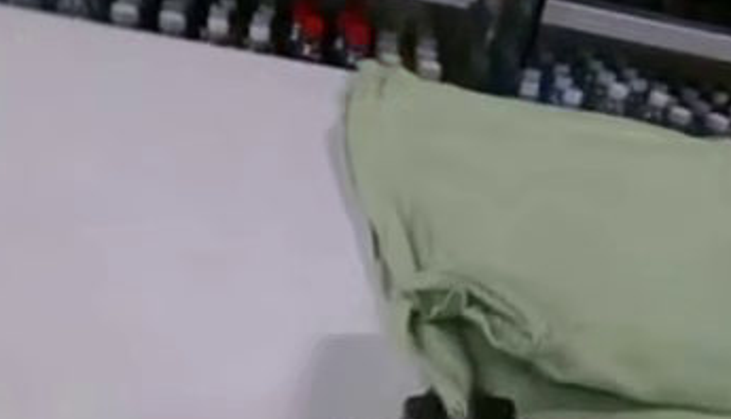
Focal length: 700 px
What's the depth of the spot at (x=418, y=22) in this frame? About 136.0 cm.
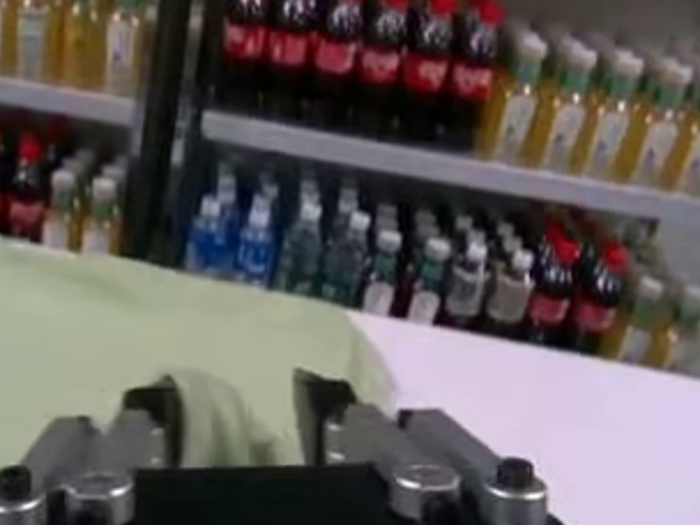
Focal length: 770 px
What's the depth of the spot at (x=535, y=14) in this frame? About 147.5 cm.
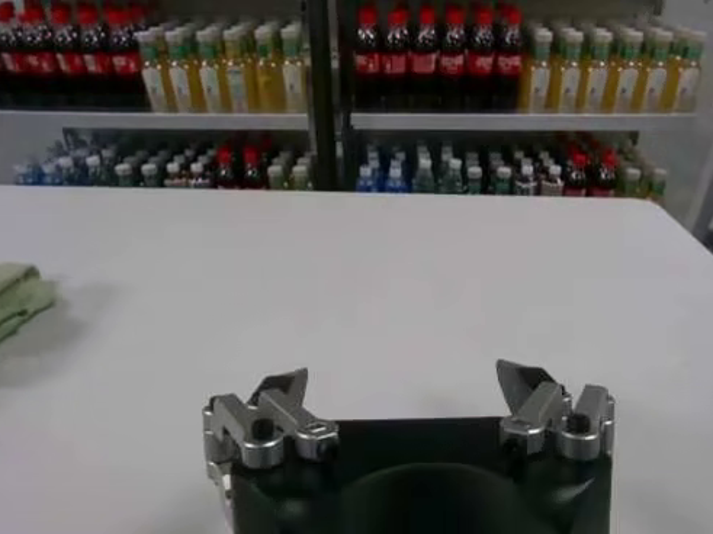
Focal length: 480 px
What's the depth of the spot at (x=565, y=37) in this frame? About 112.4 cm.
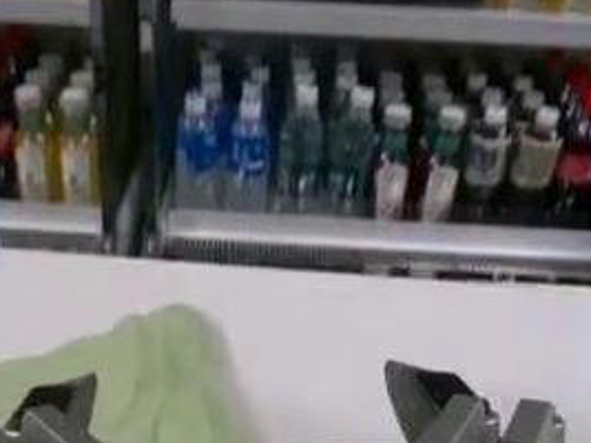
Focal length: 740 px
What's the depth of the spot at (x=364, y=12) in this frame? About 99.0 cm.
